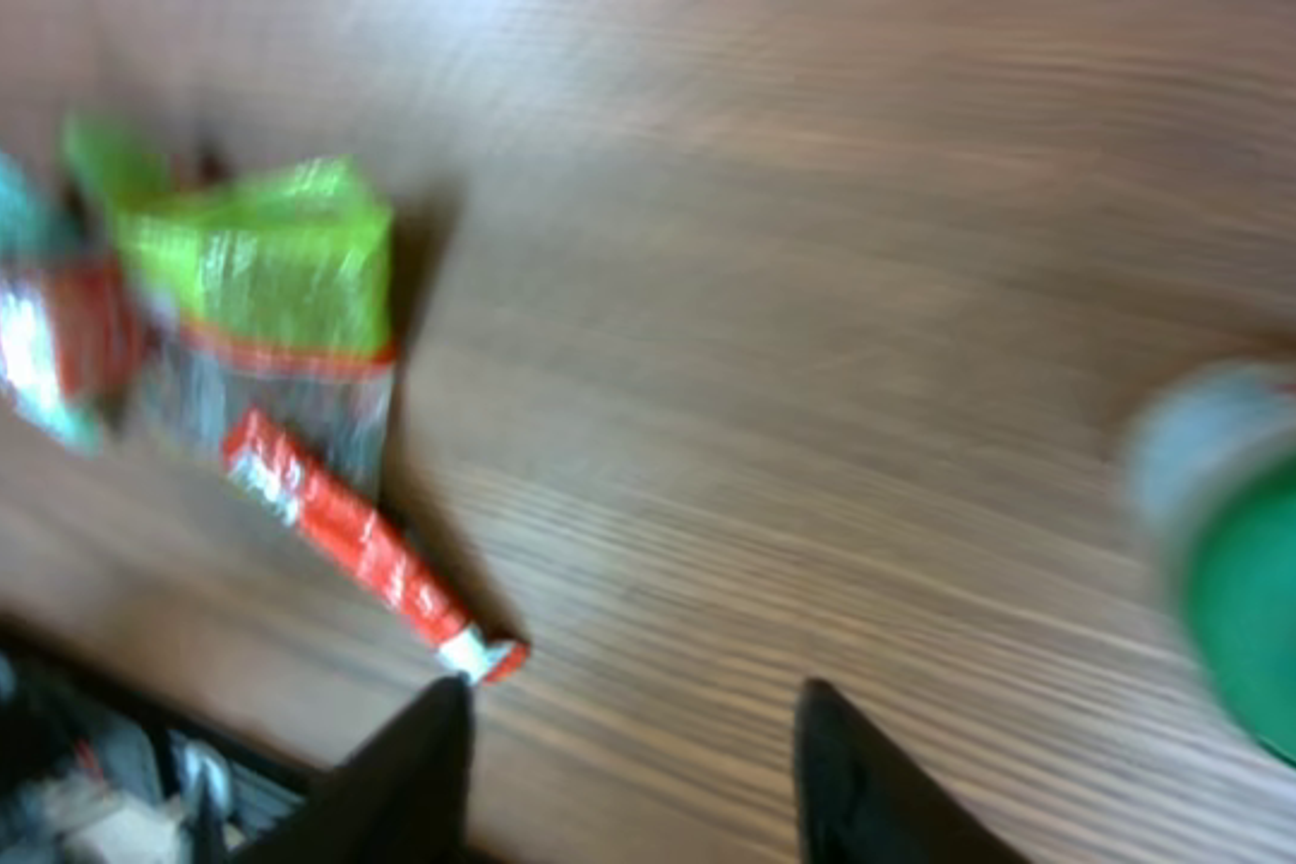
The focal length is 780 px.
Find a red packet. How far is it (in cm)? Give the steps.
Position in the image: (270, 464)
Edges: (233, 432), (509, 673)
Size in the image = √((509 − 233)² + (673 − 432)²) = 366 px
Physical size ≈ 15.2 cm
Depth = focal length × physical size ÷ size in the image = 780 × 15.2 ÷ 366 = 32.4 cm
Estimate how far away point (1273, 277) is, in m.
0.19
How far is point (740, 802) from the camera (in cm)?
31.8
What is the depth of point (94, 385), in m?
0.32
